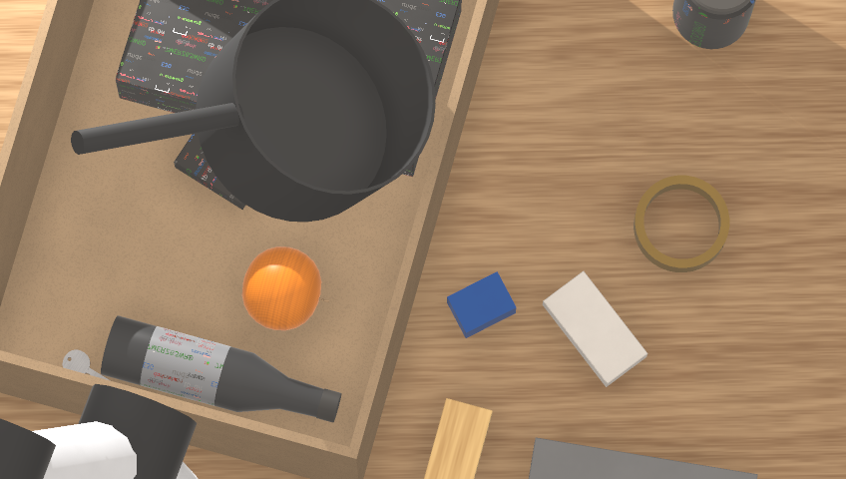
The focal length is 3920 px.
> From this vantage point, how far off is the box at x=595, y=328? Use m. Just the number.
3.84
> Please estimate how far pixel x=826, y=445 lies from pixel x=373, y=349. Use m. Just the number.
0.45
> Depth of the key at x=80, y=363 from the viewer? Use m. Just the number.
3.85
